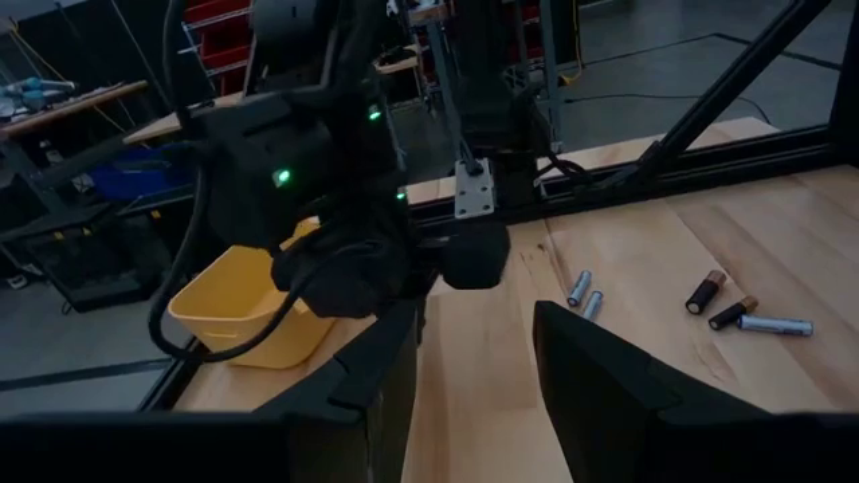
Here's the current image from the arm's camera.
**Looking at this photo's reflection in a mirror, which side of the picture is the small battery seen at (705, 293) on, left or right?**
left

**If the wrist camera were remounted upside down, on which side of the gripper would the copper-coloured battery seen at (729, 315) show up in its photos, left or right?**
left

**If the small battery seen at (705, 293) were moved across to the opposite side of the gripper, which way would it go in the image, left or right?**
left

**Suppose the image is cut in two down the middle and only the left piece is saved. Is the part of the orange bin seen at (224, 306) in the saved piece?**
yes

